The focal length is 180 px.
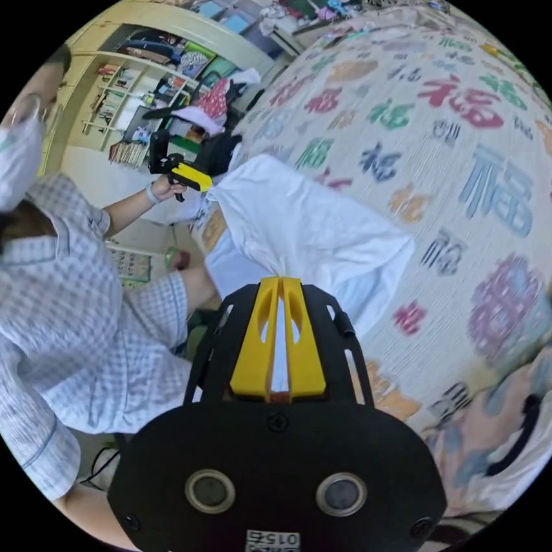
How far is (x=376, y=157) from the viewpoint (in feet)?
0.809

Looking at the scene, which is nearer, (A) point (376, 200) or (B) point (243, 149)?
(A) point (376, 200)

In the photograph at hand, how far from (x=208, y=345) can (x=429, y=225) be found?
28.7 cm

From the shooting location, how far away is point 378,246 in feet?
0.760

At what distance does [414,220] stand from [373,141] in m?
0.175

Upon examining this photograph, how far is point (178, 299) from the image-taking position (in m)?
0.499

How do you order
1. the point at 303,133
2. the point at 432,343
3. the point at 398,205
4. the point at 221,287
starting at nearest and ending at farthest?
the point at 432,343
the point at 398,205
the point at 303,133
the point at 221,287

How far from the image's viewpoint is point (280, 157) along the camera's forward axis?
1.372 ft

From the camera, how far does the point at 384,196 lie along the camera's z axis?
9.34 inches

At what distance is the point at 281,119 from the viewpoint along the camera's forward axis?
44.0 cm

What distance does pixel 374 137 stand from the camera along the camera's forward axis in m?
0.249

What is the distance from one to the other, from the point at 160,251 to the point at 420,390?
2403mm

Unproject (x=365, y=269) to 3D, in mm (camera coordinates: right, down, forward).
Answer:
(127, -10, 239)

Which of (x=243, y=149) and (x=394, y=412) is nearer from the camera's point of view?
(x=394, y=412)

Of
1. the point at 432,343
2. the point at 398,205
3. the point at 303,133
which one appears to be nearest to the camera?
the point at 432,343

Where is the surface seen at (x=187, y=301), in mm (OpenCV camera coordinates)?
(-277, 78, 527)

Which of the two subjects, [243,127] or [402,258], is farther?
[243,127]

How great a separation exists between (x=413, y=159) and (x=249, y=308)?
0.330 metres

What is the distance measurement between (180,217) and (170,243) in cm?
178.4

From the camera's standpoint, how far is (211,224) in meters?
0.617

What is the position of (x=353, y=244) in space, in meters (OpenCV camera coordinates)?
(0.115, -0.048, 0.254)

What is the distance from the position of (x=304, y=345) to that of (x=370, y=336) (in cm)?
21.3

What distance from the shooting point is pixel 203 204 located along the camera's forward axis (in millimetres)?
639
